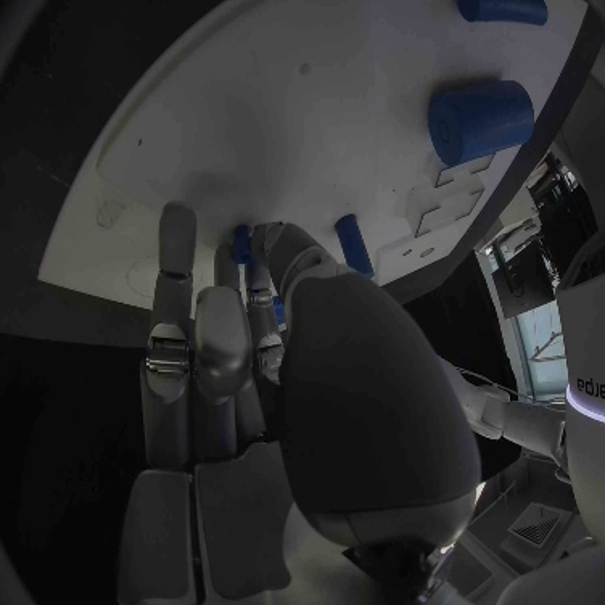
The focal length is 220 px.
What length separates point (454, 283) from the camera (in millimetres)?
1229

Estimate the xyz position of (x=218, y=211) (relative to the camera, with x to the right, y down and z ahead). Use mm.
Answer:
(-42, -37, 101)

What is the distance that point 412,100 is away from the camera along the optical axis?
0.285 feet

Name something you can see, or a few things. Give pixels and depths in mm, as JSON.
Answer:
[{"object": "small blue peg", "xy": [242, 242], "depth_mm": 113}]

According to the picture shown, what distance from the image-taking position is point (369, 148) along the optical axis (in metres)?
0.097

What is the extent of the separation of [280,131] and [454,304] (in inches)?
59.65

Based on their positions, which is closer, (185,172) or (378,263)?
(185,172)

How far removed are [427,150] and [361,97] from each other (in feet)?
0.262

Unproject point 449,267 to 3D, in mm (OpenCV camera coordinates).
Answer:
(384, -75, 486)

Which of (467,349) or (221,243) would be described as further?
(467,349)

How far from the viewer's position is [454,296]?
3.995 ft

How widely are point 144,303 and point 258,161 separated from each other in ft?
0.521

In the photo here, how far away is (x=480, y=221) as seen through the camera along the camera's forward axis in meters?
0.261

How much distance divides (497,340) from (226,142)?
1742mm

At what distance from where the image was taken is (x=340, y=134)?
0.085 metres

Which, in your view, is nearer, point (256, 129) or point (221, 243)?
point (256, 129)

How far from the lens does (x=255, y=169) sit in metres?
0.089

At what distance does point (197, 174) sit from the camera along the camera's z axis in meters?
0.078
